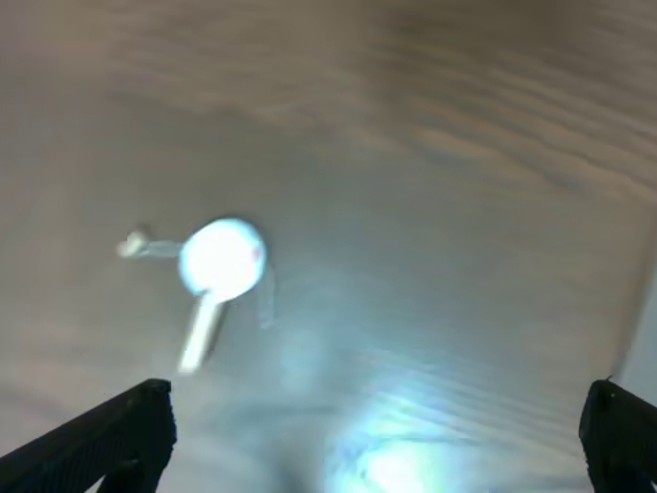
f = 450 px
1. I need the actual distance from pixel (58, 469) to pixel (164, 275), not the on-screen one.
26.0 cm
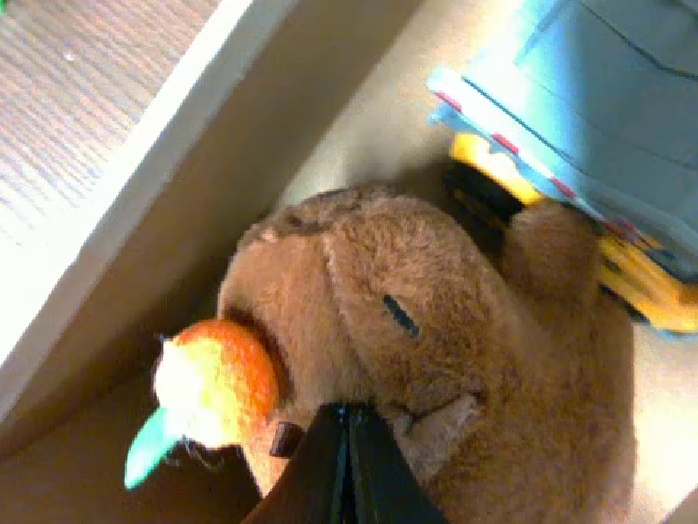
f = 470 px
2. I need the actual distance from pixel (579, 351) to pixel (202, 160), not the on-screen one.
8.9 cm
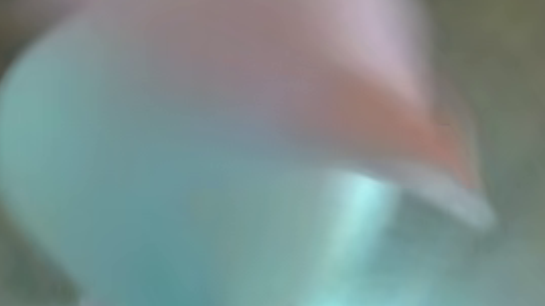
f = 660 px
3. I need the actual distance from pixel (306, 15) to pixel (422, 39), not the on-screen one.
4.1 cm
